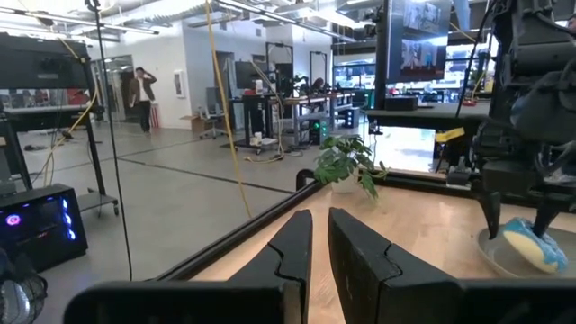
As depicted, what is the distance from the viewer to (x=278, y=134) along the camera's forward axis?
4725 mm

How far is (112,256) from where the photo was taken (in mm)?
1954

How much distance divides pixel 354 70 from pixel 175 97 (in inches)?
134.36

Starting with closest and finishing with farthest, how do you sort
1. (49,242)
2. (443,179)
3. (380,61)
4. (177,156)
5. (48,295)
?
(443,179) → (380,61) → (48,295) → (49,242) → (177,156)

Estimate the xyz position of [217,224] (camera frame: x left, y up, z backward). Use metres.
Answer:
(0.590, -0.480, -2.353)

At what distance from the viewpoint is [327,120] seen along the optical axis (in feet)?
15.370

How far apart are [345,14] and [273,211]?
5137 millimetres

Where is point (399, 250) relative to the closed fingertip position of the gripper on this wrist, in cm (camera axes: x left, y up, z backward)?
(-1.6, -0.2, 3.9)

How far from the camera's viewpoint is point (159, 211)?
8.593ft

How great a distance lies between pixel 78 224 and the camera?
6.648 ft

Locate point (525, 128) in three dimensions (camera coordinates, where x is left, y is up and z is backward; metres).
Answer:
(-0.265, 0.042, -0.325)

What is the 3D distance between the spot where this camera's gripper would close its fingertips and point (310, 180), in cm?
68.1

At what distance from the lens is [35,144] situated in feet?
12.022

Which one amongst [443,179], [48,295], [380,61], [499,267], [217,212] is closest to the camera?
[499,267]

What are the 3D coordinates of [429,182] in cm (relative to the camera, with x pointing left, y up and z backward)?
(-34.4, -4.2, -71.8)

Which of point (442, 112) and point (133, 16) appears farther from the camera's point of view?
point (133, 16)

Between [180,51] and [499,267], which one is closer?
[499,267]

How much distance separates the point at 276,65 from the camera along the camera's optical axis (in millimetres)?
4764

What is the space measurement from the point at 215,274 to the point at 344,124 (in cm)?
451.1

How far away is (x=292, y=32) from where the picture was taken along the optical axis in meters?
5.076

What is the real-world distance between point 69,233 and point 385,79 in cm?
221.3

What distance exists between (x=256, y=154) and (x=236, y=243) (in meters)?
3.934

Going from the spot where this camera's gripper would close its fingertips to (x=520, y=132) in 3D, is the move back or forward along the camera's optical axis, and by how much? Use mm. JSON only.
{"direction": "forward", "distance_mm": 222}

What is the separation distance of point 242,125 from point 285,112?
2.843ft

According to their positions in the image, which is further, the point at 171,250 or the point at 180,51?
the point at 180,51

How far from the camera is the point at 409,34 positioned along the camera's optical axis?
1.171 metres

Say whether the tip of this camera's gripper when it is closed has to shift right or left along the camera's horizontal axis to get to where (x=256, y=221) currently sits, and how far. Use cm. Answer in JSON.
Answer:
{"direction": "left", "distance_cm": 7.3}
